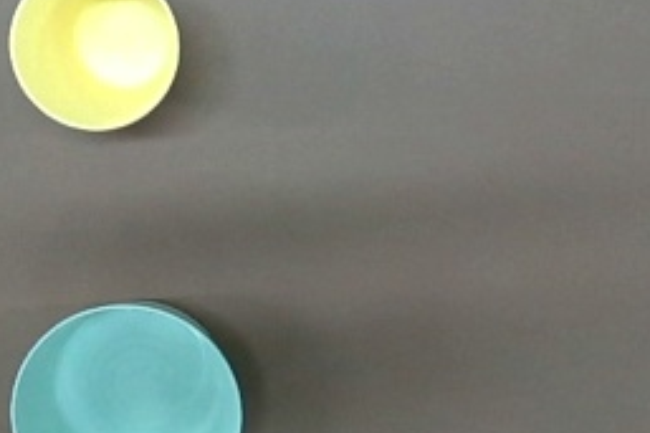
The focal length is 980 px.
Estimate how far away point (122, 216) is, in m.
0.54
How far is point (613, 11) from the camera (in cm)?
52.3
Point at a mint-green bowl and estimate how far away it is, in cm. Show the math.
Location: (125, 403)
Edge pixels: (11, 414), (241, 414)
Size in pixels = 241 - 11 = 230 px
Physical size: about 12.3 cm
Depth = focal length * physical size / size in pixels = 980 * 12.3 / 230 = 52.4 cm
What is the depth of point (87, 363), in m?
0.55
